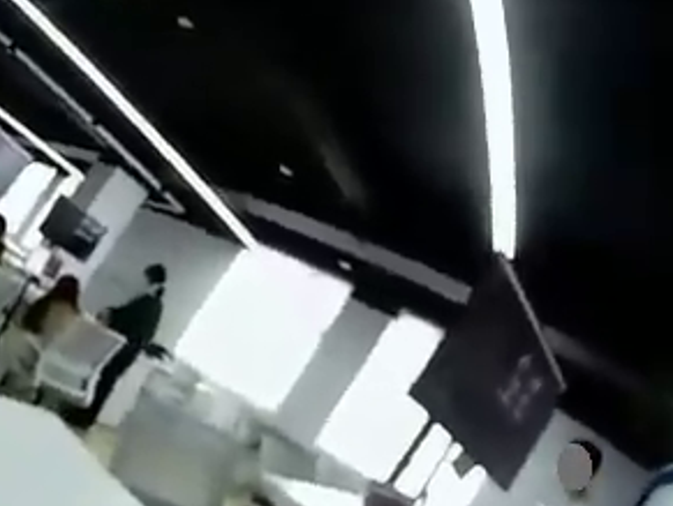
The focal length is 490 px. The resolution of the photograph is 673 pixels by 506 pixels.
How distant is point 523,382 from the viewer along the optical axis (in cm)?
110.8

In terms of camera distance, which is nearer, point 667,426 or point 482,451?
point 482,451

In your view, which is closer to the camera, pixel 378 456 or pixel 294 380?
pixel 378 456

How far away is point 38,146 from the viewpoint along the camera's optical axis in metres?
6.419

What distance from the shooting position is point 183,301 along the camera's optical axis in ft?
19.379

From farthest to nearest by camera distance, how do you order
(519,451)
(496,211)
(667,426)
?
(667,426), (496,211), (519,451)

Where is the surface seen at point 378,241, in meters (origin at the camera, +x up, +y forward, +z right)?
(0.117, 4.759, 0.400)

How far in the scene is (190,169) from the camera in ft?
15.729

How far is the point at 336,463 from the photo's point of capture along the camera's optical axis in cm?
451.3

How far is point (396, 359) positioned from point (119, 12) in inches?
169.41

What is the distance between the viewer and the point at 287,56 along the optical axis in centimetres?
303.7

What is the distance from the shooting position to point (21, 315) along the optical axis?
3013mm

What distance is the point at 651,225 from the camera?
236.1 cm

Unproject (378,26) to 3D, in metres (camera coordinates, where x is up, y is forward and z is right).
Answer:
(1.250, 2.456, 0.233)

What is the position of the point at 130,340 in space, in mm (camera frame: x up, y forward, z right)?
(-589, 3331, -1504)

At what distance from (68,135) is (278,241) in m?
3.381

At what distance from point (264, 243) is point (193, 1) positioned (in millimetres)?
3633

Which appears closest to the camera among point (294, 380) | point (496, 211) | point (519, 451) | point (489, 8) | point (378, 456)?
point (519, 451)

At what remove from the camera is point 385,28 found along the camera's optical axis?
2452 millimetres

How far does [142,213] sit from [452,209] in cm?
477.6

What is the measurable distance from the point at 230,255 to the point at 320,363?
188.7cm

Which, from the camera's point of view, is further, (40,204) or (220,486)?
(40,204)

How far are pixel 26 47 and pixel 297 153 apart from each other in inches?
120.63
